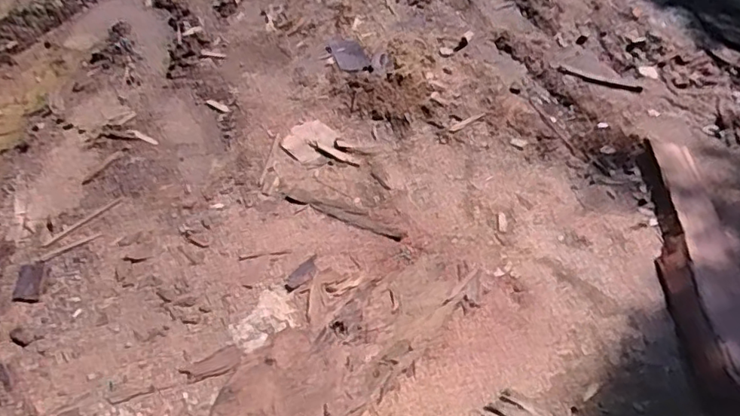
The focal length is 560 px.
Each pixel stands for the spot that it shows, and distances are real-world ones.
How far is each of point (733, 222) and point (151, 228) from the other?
6.931 feet

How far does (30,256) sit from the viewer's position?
5.413ft

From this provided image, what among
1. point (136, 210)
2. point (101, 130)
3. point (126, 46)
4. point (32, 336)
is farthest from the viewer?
point (126, 46)

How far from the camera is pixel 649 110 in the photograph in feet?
8.614

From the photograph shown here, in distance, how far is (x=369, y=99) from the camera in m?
2.371

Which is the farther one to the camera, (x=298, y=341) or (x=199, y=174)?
(x=199, y=174)

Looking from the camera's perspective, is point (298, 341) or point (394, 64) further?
point (394, 64)

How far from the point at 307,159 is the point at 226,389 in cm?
92.4

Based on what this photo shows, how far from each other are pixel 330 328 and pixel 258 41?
1544 millimetres

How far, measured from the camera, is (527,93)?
2.566 meters

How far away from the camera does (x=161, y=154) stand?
202.4 centimetres

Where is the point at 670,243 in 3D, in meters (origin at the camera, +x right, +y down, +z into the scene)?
(1.062, 0.125, 2.043)

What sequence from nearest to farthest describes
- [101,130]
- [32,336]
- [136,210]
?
1. [32,336]
2. [136,210]
3. [101,130]

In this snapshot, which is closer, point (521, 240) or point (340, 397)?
point (340, 397)

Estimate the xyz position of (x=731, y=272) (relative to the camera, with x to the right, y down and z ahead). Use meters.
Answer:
(1.230, 0.220, 1.973)

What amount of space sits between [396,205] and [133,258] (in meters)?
0.896

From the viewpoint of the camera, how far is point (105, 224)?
1.763 m

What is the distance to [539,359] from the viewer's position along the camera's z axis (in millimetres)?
1684

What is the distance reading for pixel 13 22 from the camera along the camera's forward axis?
7.827ft

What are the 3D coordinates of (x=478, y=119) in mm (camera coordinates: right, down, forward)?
(448, -369, 2372)

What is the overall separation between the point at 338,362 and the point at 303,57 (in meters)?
1.532

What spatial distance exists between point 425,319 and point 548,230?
64.1 centimetres

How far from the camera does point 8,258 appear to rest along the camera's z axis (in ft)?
5.319
